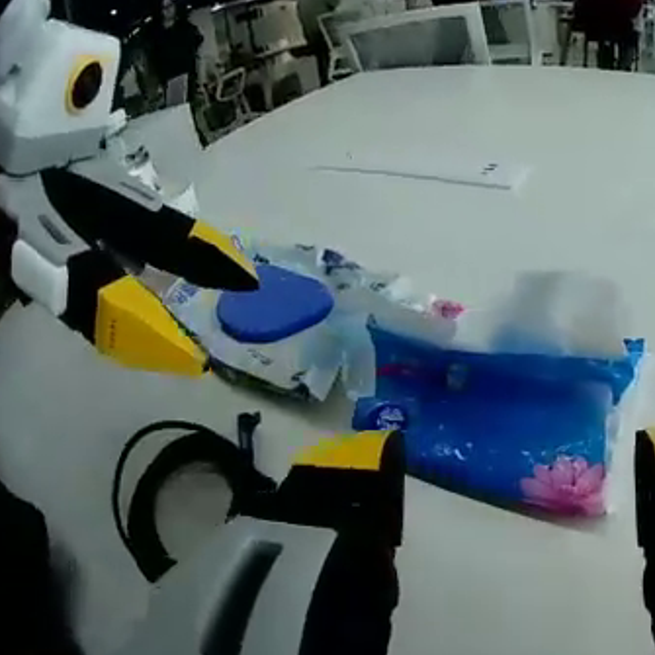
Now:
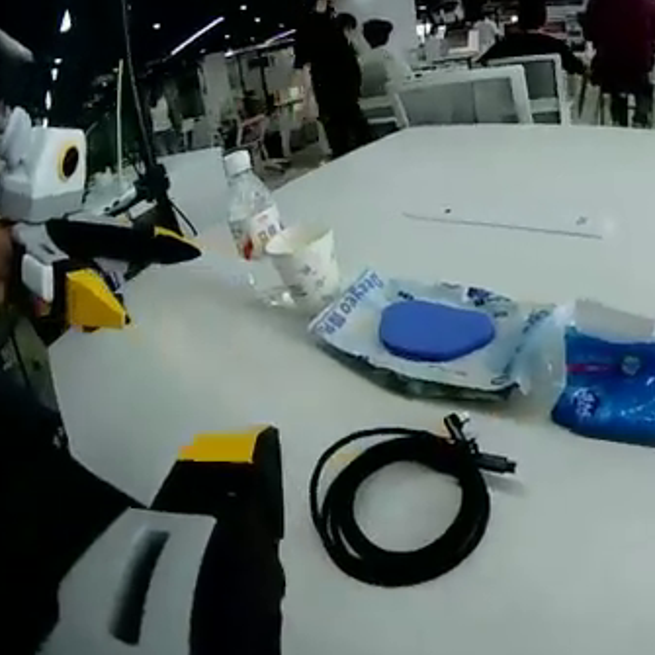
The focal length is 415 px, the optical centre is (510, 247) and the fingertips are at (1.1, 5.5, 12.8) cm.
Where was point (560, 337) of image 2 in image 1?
[364, 328]
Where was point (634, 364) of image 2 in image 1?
[460, 375]
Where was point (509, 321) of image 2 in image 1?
[346, 295]
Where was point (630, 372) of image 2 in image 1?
[456, 386]
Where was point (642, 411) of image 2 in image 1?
[462, 447]
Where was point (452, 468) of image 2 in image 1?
[234, 481]
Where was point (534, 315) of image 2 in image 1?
[370, 289]
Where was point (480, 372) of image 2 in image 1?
[287, 362]
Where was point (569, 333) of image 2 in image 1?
[371, 325]
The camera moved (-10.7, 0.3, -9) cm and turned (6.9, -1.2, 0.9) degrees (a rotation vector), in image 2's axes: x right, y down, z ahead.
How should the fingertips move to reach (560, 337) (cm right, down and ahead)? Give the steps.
In image 1: (364, 328)
Lens distortion: small
Without the rotation = (364, 328) rotated by (-6.9, 1.2, -0.9) degrees = (371, 383)
Parallax in x = 371 - 560 = -189 px
Pixels from centre = 371 - 510 = -139 px
Depth = (focal length * move right - pixels from centre * move ahead) / parallax = (415 * (-10.7) - (-139) * (-9)) / (-189) = (-4440.5 - 1251) / (-189) = -5691.5 / (-189) = 30.1 cm
Right of the camera ~ 3.7 cm
Down from the camera ~ 6.7 cm
Offset = (right, down, depth) - fingertips = (3.7, 6.7, 30.1) - (1.1, 5.5, 12.8) = (2.6, 1.2, 17.3) cm
If I closed now, would that point be between the fingertips? no
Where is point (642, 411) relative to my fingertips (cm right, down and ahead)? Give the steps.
In image 1: (462, 447)
Lens distortion: too large to triangulate
Depth ~ 25.3 cm
Right of the camera ~ 8.8 cm
Down from the camera ~ 11.0 cm
Offset = (right, down, depth) - fingertips = (8.8, 11.0, 25.3) - (1.1, 5.5, 12.8) = (7.7, 5.5, 12.5) cm
If I closed now, would that point be between the fingertips? no
